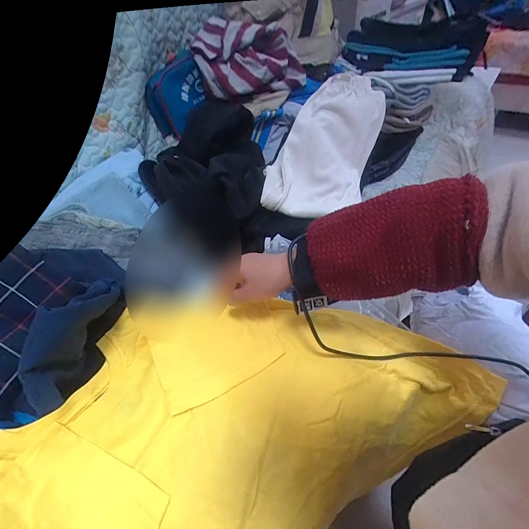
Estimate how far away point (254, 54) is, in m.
0.72
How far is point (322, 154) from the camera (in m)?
0.59
